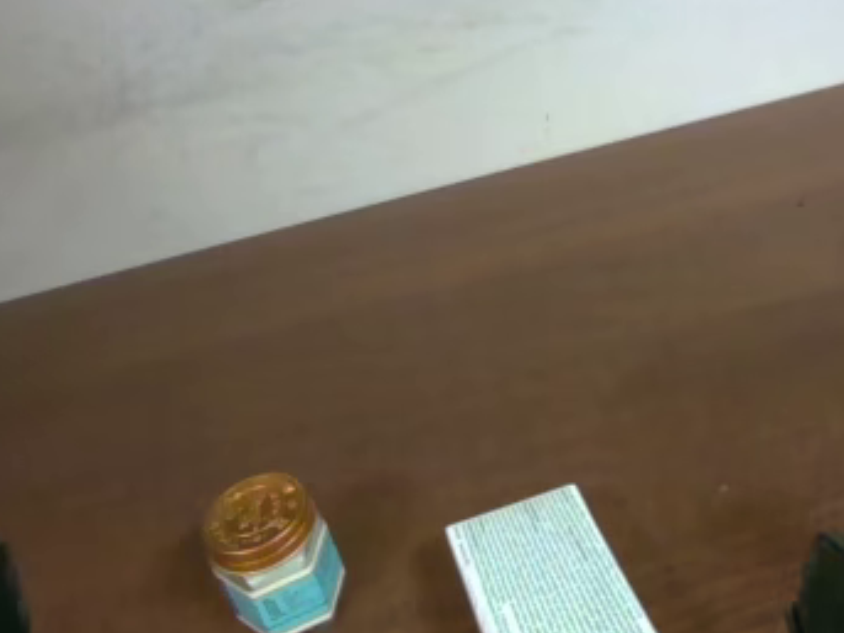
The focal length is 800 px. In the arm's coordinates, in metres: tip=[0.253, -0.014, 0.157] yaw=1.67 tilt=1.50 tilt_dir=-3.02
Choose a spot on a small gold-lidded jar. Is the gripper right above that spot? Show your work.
Small gold-lidded jar: at (264, 530)
Spot straight below the gripper: below the picture
Gap right in the picture ≈ -0.083 m
Gap up in the picture ≈ 0.136 m
Picture right, in the arm's axes = (cos(yaw), sin(yaw)) = (cos(1.67), sin(1.67)) = (-0.099, 0.995)
Picture up, in the arm's axes = (-sin(yaw), cos(yaw)) = (-0.995, -0.099)
Move = gap right × picture right + gap up × picture up = -0.083 × (-0.099, 0.995) + 0.136 × (-0.995, -0.099) = (-0.127, -0.096) m
New position = tip + move = (0.253, -0.014) + (-0.127, -0.096) = (0.126, -0.110) m
Length of the move = √((-0.127)² + (-0.096)²) = 0.159 m
Lined up (within 0.02 m)? 0.159 ≥ 0.02, so no
